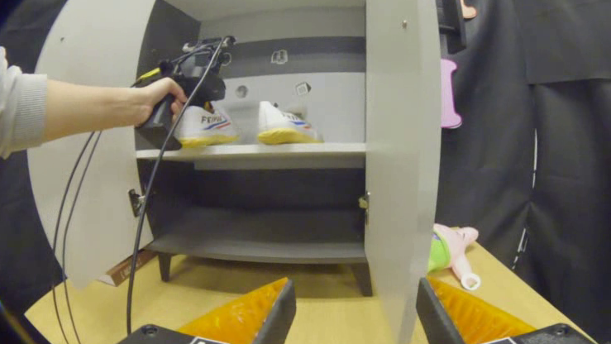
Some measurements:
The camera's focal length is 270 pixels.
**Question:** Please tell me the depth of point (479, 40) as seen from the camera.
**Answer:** about 76.1 cm

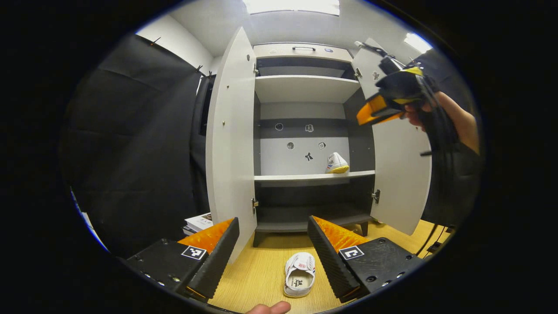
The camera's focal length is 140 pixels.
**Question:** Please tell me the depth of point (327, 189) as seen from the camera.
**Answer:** about 67.8 cm

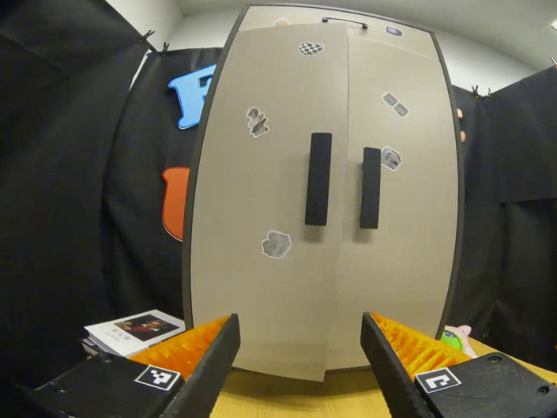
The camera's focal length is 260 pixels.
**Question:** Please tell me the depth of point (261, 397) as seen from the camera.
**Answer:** about 36.7 cm

